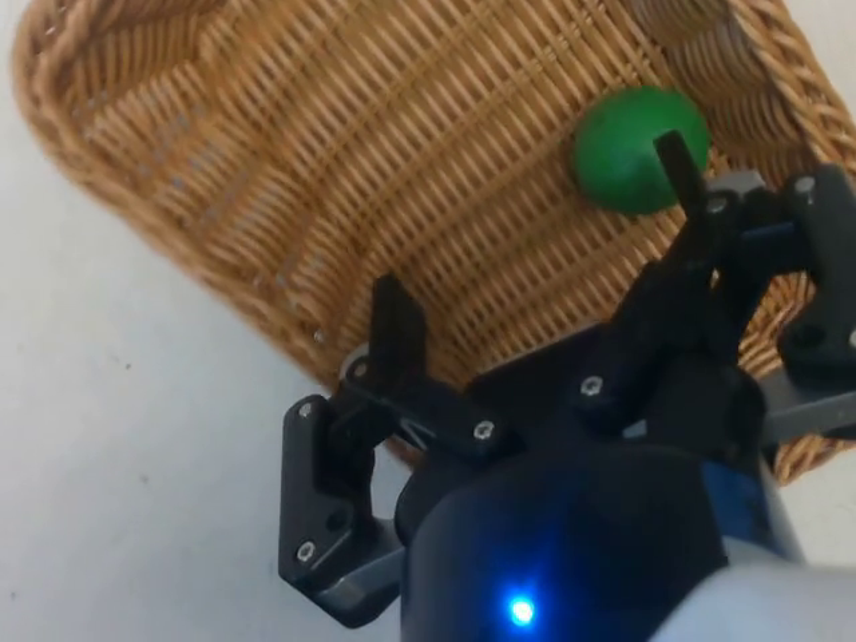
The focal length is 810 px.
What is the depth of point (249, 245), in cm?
27.4
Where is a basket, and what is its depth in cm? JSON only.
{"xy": [308, 147], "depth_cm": 29.1}
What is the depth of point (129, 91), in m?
0.254
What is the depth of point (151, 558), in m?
0.418
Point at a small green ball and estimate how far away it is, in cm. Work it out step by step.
Pixel: (619, 170)
Endpoints: (628, 212), (654, 87)
Span in the image = √((654 − 628)² + (212 − 87)²) = 128 px
Physical span ≈ 4.0 cm
Depth = focal length × physical span ÷ span in the image = 810 × 4.0 ÷ 128 = 25.3 cm
